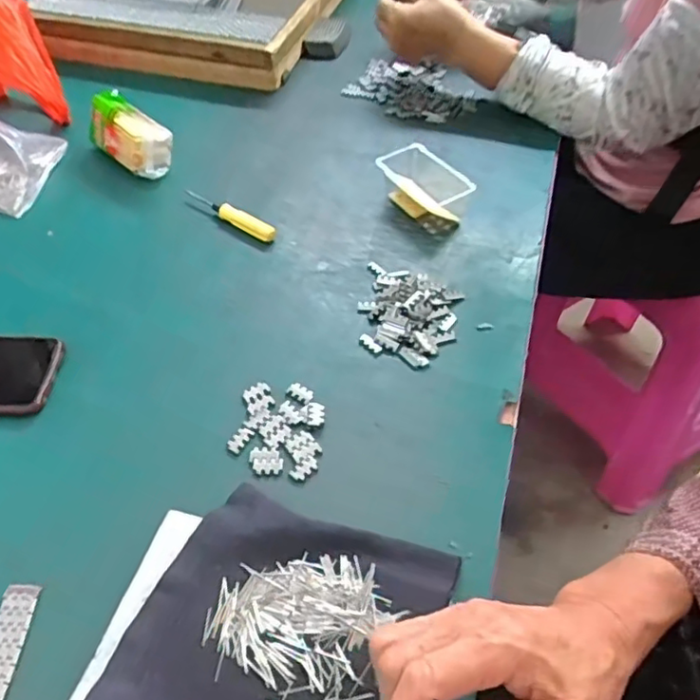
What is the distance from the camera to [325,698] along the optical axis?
0.349 metres

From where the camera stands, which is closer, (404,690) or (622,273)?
(404,690)

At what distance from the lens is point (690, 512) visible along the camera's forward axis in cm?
36.8

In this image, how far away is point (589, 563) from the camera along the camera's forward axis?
1.086 m

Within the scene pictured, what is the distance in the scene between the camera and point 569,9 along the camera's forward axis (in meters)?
0.847

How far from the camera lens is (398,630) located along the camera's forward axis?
31.7 centimetres

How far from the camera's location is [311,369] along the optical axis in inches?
20.24

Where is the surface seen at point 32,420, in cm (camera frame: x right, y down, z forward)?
(-25.0, 5.5, 48.7)

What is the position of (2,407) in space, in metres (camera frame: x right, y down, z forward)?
(-0.274, 0.046, 0.487)

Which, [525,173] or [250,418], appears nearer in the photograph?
[250,418]

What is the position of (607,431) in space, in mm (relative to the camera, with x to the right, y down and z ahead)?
(434, 138, 1067)

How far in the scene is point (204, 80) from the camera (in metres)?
0.811

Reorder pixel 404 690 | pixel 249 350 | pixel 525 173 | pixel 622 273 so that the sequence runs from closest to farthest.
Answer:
pixel 404 690 → pixel 249 350 → pixel 525 173 → pixel 622 273

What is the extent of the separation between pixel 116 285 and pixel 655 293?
69.8 centimetres

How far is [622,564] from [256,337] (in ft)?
1.047

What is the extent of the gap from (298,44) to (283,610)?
71.1 cm

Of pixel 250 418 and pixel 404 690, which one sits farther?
pixel 250 418

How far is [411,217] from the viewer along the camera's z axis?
63.9cm

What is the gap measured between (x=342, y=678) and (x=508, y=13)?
33.31 inches

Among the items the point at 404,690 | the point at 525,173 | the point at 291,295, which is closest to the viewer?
the point at 404,690

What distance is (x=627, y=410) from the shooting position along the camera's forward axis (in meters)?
1.037

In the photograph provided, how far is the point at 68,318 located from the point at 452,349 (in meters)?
0.336

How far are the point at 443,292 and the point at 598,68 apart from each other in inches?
13.23
